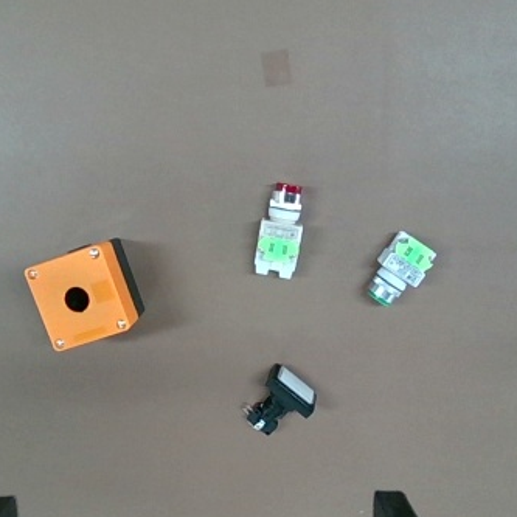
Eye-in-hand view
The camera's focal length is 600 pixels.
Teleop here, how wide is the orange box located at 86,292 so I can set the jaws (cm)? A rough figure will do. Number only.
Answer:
9
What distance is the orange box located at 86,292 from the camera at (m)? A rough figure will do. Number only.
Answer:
0.52
